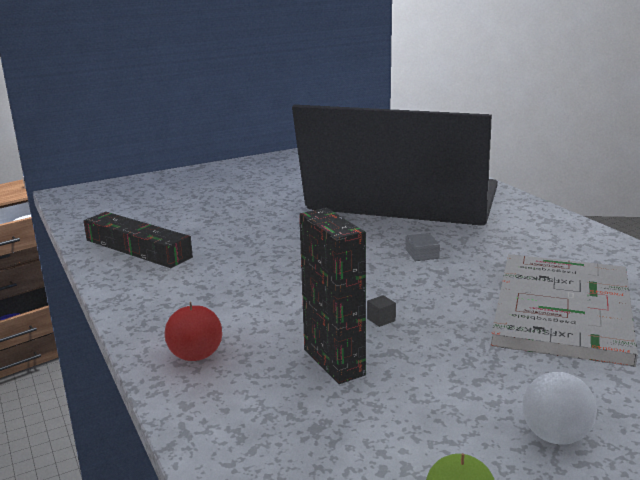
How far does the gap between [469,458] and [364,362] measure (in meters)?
0.224

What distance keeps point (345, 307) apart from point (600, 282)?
0.416 m

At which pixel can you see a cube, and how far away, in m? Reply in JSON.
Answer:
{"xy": [381, 310], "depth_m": 0.930}

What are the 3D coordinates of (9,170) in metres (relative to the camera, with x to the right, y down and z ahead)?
(-1.711, -0.383, 4.013)

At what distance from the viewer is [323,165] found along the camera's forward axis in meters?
1.261

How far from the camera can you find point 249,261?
1130 millimetres

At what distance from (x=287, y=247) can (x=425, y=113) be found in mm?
305

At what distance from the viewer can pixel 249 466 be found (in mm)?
701

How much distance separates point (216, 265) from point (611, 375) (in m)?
0.582

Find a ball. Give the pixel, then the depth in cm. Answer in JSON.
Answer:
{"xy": [559, 408], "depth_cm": 68.5}

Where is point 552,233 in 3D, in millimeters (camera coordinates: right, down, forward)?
(384, -11, 1204)

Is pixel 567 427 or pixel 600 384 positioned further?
pixel 600 384

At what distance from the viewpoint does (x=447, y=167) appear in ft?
3.908

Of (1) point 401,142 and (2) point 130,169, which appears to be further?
(2) point 130,169

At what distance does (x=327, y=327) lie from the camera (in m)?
0.816

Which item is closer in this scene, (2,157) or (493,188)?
(493,188)

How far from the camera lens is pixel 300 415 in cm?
77.2

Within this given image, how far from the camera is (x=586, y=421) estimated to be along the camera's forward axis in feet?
2.255

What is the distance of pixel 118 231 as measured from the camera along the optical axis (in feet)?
3.800
